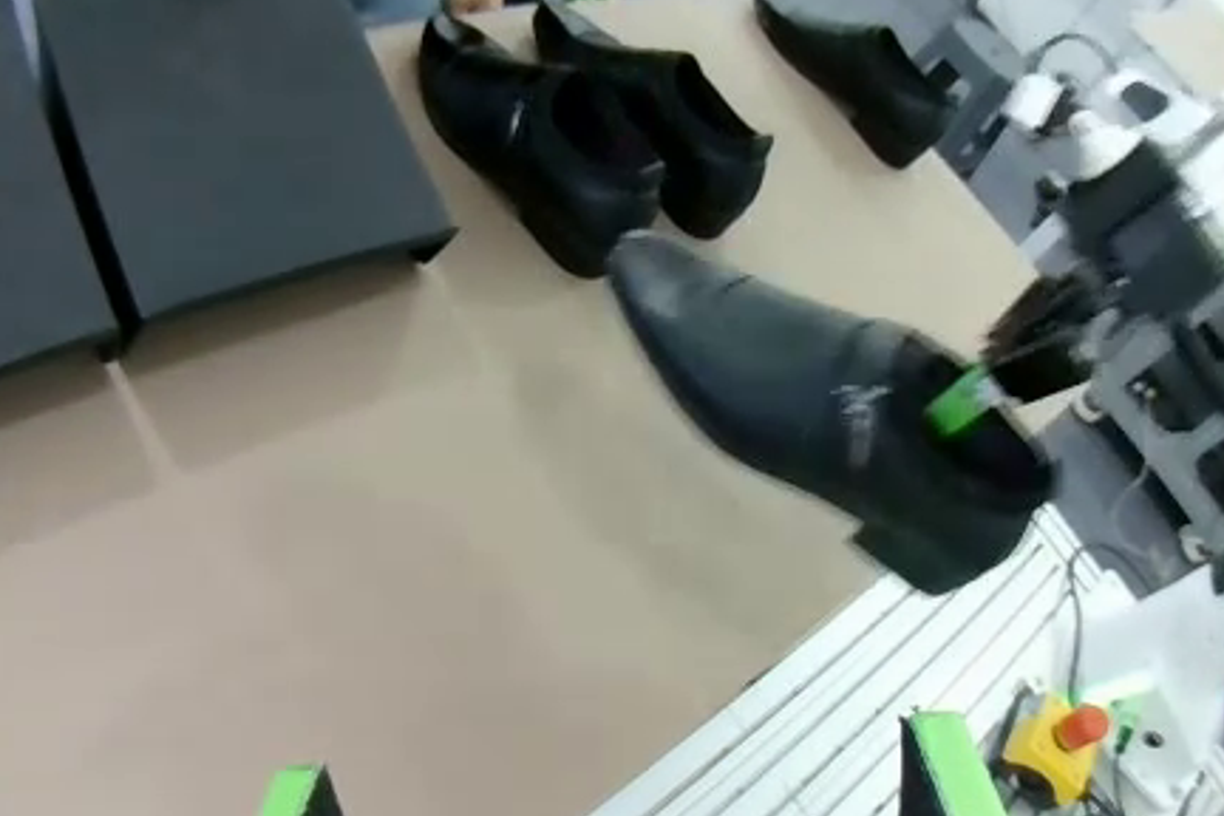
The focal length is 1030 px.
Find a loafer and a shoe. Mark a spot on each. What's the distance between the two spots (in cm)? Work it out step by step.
Loafer: at (859, 63), depth ≈ 100.3 cm
Shoe: at (814, 395), depth ≈ 51.4 cm
Offset in the image plane ≈ 41.9 cm
Depth offset = 100.3 - 51.4 = 48.9 cm
Total distance = √(offset in the image plane² + depth offset²) = √(41.9² + 48.9²) = 64.4 cm
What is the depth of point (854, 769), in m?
0.811
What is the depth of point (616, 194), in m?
0.698
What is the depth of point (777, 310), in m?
0.532
